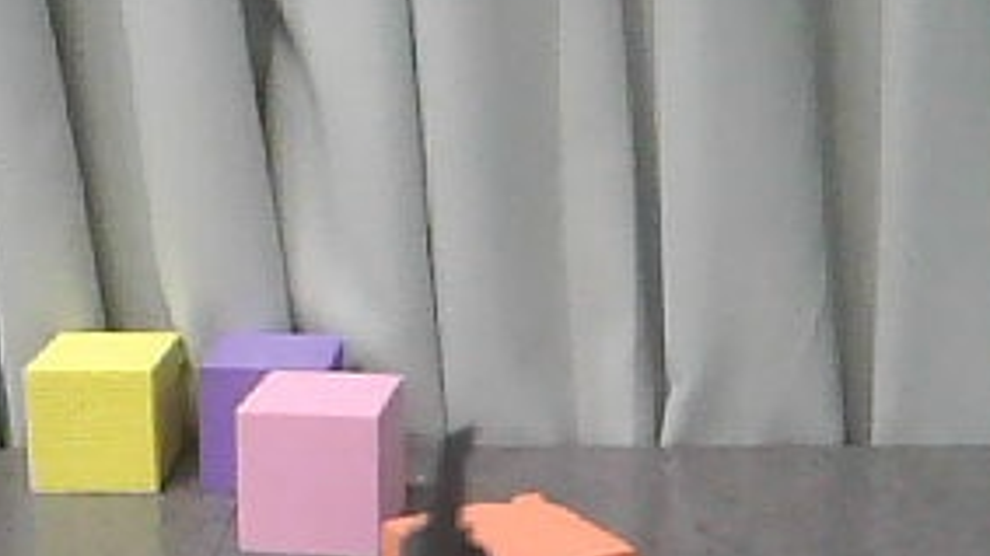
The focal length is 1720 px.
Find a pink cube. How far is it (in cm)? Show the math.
Location: (320, 435)
Endpoints: (239, 465), (404, 465)
Apparent size = 404 − 239 = 165 px
True size ≈ 6.8 cm
Depth = focal length × true size / apparent size = 1720 × 6.8 / 165 = 70.9 cm
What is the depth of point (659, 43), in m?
0.78
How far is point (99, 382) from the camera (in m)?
0.77
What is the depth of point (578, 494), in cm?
76.9
